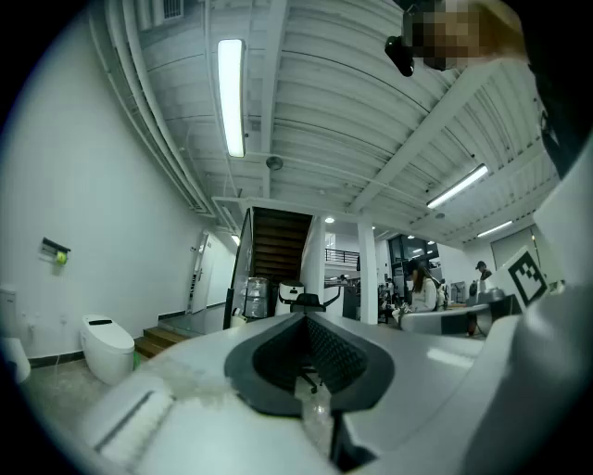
In this image, the depth of the point at (310, 212) is roughly 2.6 metres.
The point at (195, 222) appears at a camera distance of 2.7 metres.
The distance between the camera and the point at (221, 296) comes out to 4.4 metres.
From the viewpoint of this photo, the point at (192, 154) is 1.6 metres away.
Relative to the camera, the point at (258, 262) sits at a depth of 3.6 metres.
Relative to the camera, the point at (358, 310) sits at a depth of 2.5 metres.
In the real scene, the point at (358, 310) and the point at (221, 296) are separated by 4.4 metres, point to point.
